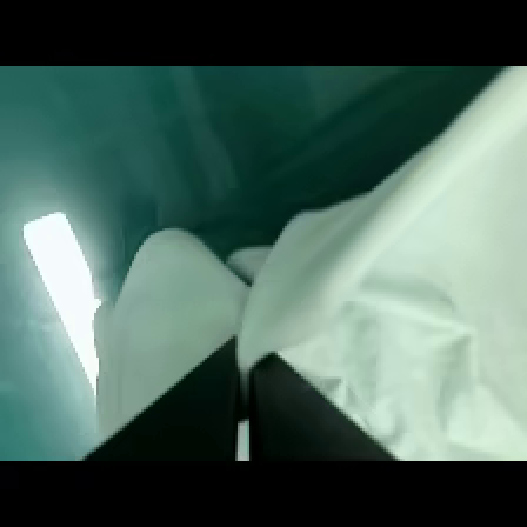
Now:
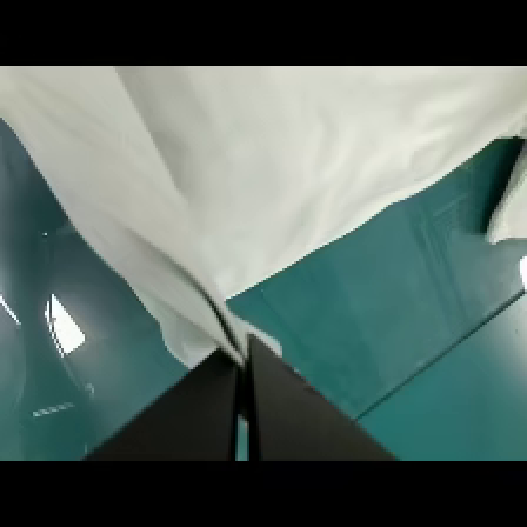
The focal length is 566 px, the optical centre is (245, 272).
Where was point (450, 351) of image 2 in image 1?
out of view
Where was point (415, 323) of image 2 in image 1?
out of view
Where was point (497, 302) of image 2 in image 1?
out of view
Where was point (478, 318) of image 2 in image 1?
out of view
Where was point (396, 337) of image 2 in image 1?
out of view
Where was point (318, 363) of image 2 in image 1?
out of view
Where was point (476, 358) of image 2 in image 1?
out of view
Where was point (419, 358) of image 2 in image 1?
out of view
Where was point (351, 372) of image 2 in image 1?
out of view
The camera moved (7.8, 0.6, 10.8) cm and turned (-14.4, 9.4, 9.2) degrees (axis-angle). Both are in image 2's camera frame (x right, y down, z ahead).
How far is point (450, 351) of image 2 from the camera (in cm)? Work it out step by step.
Match in image 1: out of view, so can't triangulate
Depth by eye ≈ 35.6 cm
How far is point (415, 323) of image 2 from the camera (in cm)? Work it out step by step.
Match in image 1: out of view, so can't triangulate
Depth by eye ≈ 33.6 cm
